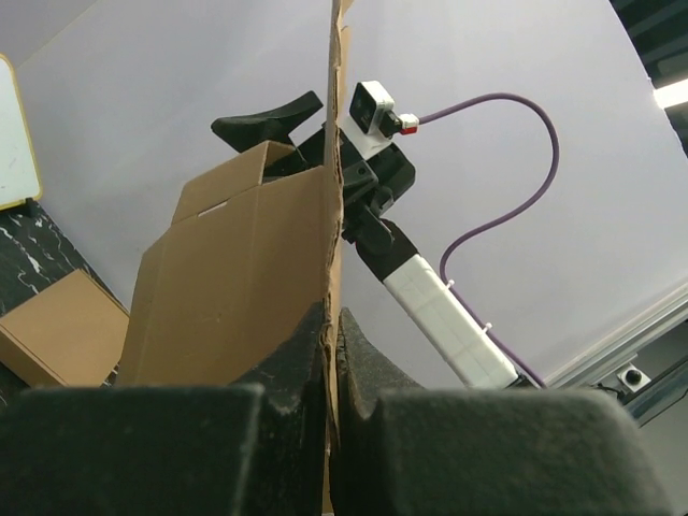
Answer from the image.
The depth of the spot at pixel (55,29) is 0.72 meters.
The depth of the spot at pixel (535,371) is 0.77 meters.
Straight-line distance, the spot at pixel (56,234) to the spot at pixel (245,25): 0.48 meters.
From where the picture was taken, the spot at pixel (56,234) is about 0.69 meters away.
